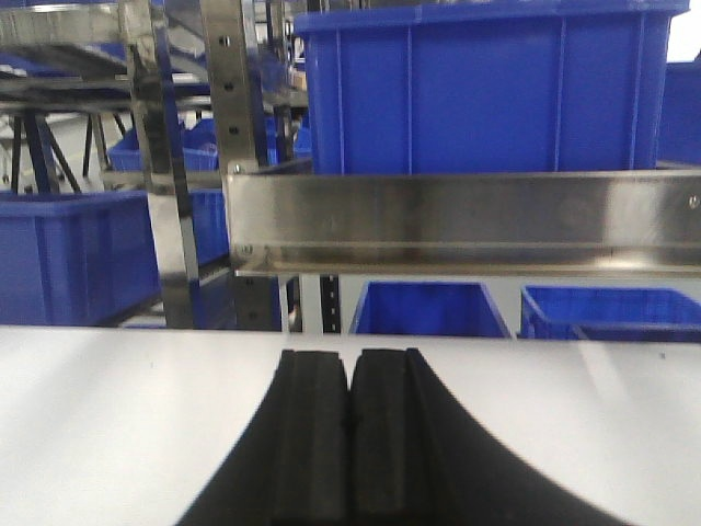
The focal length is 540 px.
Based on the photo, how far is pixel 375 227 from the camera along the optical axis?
1.776 feet

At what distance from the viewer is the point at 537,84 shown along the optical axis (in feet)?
1.649

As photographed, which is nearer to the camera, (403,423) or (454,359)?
(403,423)

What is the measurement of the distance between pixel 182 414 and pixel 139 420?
0.114 feet

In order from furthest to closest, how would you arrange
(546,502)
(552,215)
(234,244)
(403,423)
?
(234,244) → (552,215) → (403,423) → (546,502)

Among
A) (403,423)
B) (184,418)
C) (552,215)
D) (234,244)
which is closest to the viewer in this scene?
(403,423)

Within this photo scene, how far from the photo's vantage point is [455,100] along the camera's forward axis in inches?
20.25

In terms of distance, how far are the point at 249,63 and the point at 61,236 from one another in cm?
32.7

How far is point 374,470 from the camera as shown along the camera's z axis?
0.260ft

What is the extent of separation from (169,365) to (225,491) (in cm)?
50.4

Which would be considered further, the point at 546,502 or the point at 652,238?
the point at 652,238

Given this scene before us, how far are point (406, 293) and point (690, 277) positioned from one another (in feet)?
2.306

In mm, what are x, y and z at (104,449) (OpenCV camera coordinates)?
(-190, 158, 427)

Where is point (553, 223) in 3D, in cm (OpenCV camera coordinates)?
(19.7, -2.3, 52.1)

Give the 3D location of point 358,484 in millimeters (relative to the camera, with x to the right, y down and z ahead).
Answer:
(1, 33, 76)

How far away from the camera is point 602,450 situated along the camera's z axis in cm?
40.9

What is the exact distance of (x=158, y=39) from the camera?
613 mm

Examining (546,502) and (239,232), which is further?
(239,232)

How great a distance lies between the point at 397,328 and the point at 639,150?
0.774m

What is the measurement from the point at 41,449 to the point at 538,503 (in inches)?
18.37

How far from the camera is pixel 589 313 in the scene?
1542 mm

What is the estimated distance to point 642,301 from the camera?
1528mm

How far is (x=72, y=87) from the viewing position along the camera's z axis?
1025 mm
